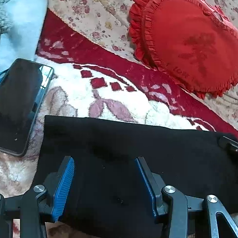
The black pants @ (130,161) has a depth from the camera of 162 mm.
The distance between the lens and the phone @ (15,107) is 167 mm.
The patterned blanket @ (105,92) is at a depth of 249 mm.
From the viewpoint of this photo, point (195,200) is 72 mm away.
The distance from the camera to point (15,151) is 144 mm.
